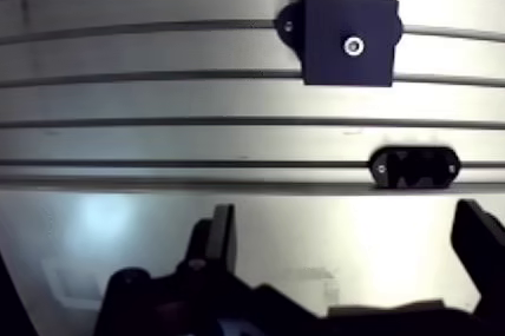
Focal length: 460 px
Set the gripper width for the small black holder at (414, 168): how wide is it in centimeters? A rough figure will do.
Approximately 5 cm.
What's the camera depth reading for the small black holder at (414, 168) in centimeters? A rough figure will do.
It's 46 cm away.
Based on this photo, what's the distance between the small black holder at (414, 168) and the dark block at (347, 7) in centimeters? A rough figure will do.
It comes to 20 cm.
